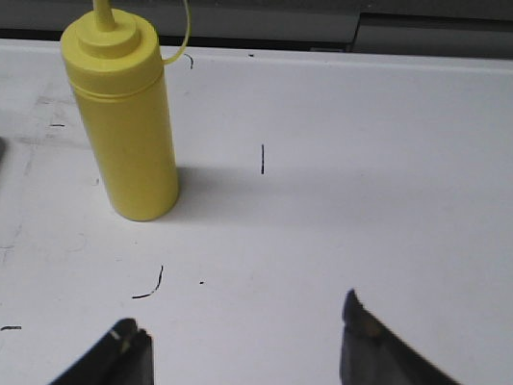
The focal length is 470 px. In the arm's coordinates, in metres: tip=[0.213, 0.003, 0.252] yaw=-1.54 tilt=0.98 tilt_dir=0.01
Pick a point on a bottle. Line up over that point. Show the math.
Bottle: pixel (110, 47)
Going straight down, the gripper lands: below the image
Offset right in the image ≈ -0.075 m
Offset up in the image ≈ 0.205 m
Image right, in the arm's axes = (cos(yaw), sin(yaw)) = (cos(-1.54), sin(-1.54)) = (0.031, -1.000)
Image up, in the arm's axes = (-sin(yaw), cos(yaw)) = (1.000, 0.031)
Move = offset right · image right + offset up · image up = -0.075 · (0.031, -1.000) + 0.205 · (1.000, 0.031) = (0.203, 0.081) m
Target = tip + move = (0.213, 0.003) + (0.203, 0.081) = (0.416, 0.084) m
Length of the move = √(0.203² + 0.081²) = 0.219 m
Lined up already (within 0.02 m)? 0.219 ≥ 0.02, so no
